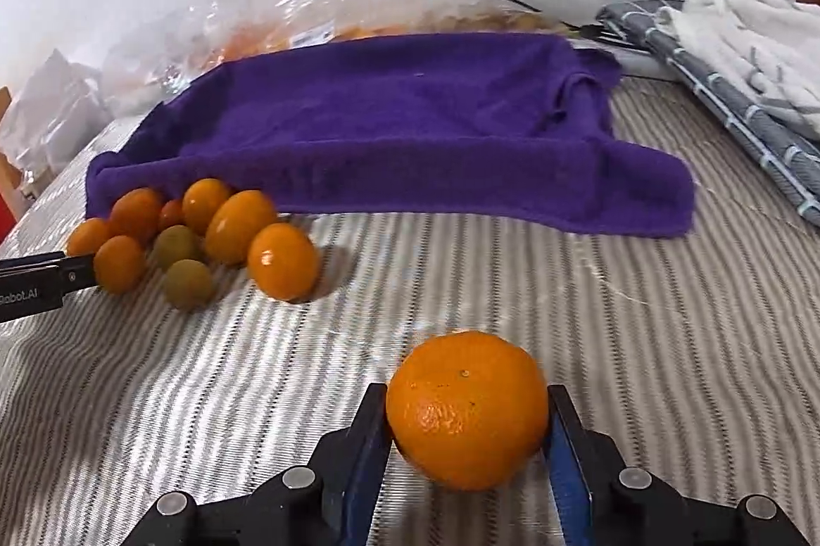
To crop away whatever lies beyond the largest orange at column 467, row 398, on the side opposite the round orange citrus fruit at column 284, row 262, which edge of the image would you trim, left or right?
right
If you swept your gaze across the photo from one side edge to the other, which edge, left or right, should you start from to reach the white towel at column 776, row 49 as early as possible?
right
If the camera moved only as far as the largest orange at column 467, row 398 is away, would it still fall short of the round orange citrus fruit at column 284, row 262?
yes
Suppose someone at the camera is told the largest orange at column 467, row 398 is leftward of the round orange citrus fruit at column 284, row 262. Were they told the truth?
no
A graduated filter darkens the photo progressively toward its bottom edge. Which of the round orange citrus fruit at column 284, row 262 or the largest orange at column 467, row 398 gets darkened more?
the largest orange
